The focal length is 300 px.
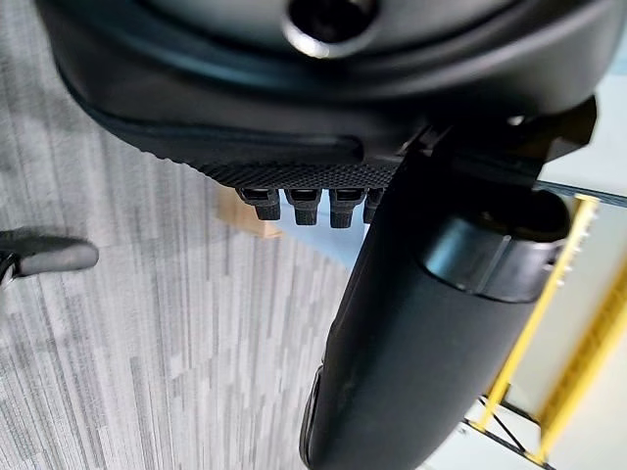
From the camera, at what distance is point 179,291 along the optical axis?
757mm

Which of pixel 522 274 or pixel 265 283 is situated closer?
pixel 522 274

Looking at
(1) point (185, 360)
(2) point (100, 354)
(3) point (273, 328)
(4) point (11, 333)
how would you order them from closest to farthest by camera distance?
(4) point (11, 333)
(2) point (100, 354)
(1) point (185, 360)
(3) point (273, 328)

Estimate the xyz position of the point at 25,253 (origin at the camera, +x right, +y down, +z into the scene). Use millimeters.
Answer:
(-499, 4, 485)

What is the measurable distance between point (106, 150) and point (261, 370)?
0.95 metres

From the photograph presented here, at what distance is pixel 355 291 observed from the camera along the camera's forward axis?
0.07 m

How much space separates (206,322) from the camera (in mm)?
869

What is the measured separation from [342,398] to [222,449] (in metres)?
1.39

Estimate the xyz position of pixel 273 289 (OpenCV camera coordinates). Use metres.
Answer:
(-0.195, 0.144, 1.078)

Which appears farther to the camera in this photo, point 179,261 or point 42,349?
point 179,261

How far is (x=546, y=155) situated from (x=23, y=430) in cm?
90.2

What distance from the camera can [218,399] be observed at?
104.0 centimetres

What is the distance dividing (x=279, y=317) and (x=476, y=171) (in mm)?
1176

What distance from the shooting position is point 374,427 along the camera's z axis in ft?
0.23

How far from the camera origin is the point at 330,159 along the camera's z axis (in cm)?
6.1

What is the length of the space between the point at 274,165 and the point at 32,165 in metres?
0.60

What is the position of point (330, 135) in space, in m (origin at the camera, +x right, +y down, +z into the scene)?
(0.001, -0.021, 0.055)

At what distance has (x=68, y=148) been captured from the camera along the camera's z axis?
486 millimetres

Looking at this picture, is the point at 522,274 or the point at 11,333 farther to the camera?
the point at 11,333

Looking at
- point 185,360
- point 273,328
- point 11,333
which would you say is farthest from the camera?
point 273,328

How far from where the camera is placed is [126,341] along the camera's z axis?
689mm

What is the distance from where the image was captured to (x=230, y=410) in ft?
3.66

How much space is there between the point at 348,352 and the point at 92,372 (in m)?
0.82
